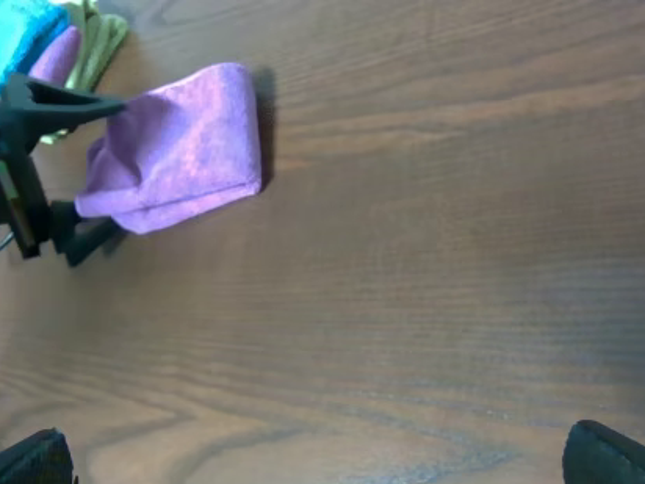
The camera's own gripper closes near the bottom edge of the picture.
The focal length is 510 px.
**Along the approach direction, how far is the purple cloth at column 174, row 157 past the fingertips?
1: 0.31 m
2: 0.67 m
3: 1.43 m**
1

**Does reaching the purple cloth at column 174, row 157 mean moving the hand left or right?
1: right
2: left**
2

